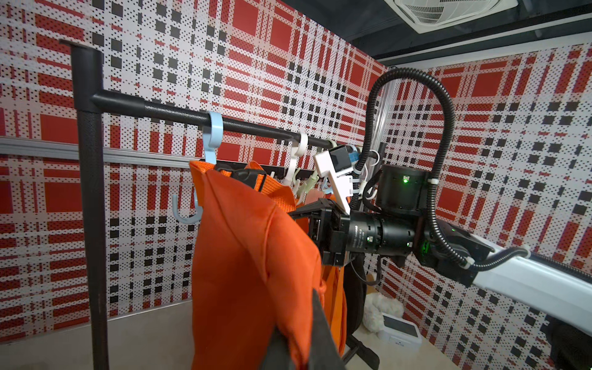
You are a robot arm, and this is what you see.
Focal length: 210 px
Depth estimate for the spot at pixel x=538, y=137, please. (Unit: meters)
The depth of the spot at pixel x=538, y=137 is 0.581 m.
If I'm looking through this camera, how far away is the spot at pixel x=192, y=251 in meters?
Along the camera's viewing axis, the spot at pixel x=192, y=251 is 0.706 m out.
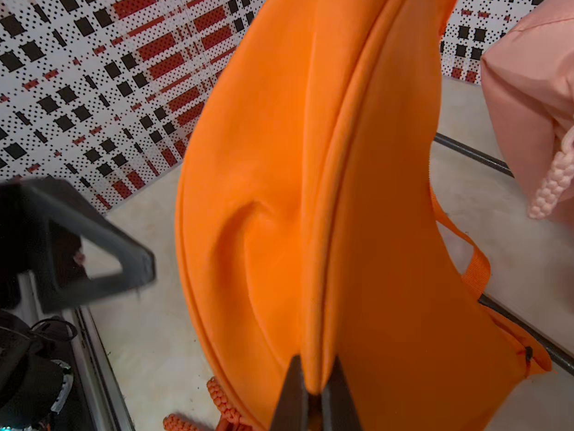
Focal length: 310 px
Depth estimate for the spot at pixel x=136, y=267, please. (Unit: meters)
The depth of the spot at pixel x=136, y=267 is 0.157 m.
If I'm looking through this camera, how far away is the spot at pixel x=53, y=144 in meters?
Along the camera's viewing axis, the spot at pixel x=53, y=144 is 0.540 m out.
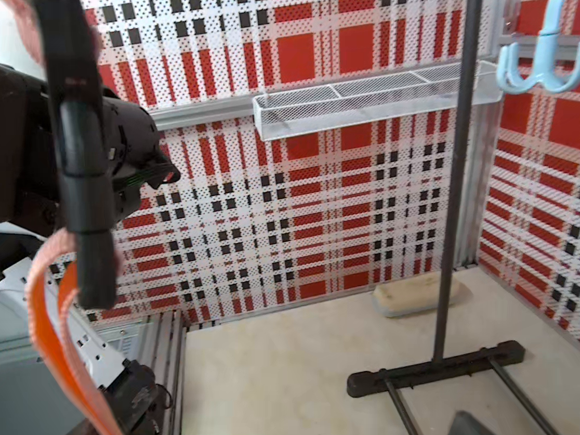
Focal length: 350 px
Depth estimate for the spot at pixel x=242, y=301, please. (Unit: meters)
The depth of the spot at pixel x=242, y=301 is 0.846 m.
If I'm looking through this camera, how far away is the spot at pixel x=465, y=393 in meters?
Along the camera's viewing axis, the spot at pixel x=465, y=393 is 0.581 m out.
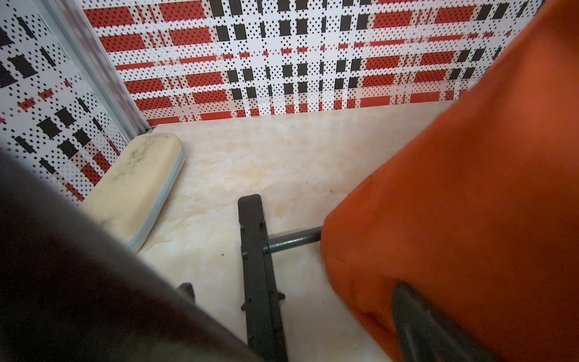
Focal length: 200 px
Depth estimate for the spot at pixel x=380, y=29, please. (Unit: meters)
The depth of the spot at pixel x=380, y=29 is 0.376 m.
If I'm looking through this camera, how far away is the spot at pixel x=266, y=51 in meters?
Along the camera's viewing axis, the spot at pixel x=266, y=51 is 0.382 m out.
